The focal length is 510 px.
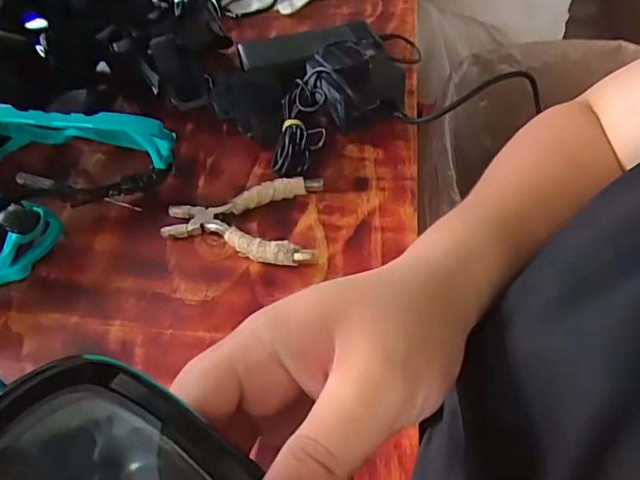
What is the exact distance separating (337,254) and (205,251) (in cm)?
10.5

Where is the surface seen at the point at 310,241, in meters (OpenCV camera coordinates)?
(-0.007, 0.001, 0.400)

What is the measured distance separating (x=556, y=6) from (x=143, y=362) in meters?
1.084

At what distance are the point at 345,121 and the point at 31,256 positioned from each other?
0.958 ft

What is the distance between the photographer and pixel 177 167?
1.587 ft

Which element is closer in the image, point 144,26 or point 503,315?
point 503,315

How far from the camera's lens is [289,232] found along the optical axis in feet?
1.372

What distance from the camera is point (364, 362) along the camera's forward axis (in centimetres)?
16.0

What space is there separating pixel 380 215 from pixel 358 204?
0.024m

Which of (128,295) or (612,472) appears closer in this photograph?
(612,472)

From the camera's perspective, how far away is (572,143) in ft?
0.918

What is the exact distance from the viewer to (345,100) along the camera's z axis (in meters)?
0.467

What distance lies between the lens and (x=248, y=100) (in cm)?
49.4

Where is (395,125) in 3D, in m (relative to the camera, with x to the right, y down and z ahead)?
(0.072, -0.110, 0.489)

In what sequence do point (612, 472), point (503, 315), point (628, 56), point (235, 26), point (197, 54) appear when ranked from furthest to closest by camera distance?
point (628, 56) > point (235, 26) > point (197, 54) > point (503, 315) > point (612, 472)

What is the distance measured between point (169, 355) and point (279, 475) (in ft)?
0.699

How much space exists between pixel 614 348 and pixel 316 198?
0.309 m

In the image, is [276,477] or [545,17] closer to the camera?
[276,477]

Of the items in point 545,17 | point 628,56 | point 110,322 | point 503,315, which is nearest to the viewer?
point 503,315

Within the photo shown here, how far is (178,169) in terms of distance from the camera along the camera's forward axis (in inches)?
18.99

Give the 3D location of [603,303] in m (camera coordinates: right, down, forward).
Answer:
(0.087, 0.020, 0.157)

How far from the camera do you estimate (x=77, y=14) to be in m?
0.581

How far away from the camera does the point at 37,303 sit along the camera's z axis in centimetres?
38.3
